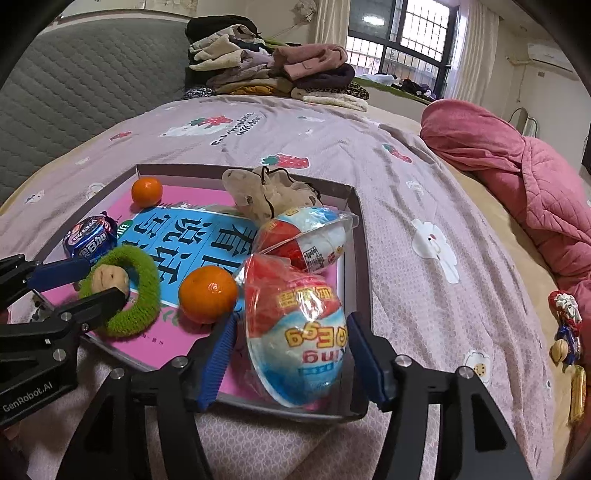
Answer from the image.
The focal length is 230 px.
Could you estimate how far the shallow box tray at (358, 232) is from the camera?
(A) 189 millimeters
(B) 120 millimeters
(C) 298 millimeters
A
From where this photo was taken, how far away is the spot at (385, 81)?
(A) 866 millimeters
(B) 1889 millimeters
B
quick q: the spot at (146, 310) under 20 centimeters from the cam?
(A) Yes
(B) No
A
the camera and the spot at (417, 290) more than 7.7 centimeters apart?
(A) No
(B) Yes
B
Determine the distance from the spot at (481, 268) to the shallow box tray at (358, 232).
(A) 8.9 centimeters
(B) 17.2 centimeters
B
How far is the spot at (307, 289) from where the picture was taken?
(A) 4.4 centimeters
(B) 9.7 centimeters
B
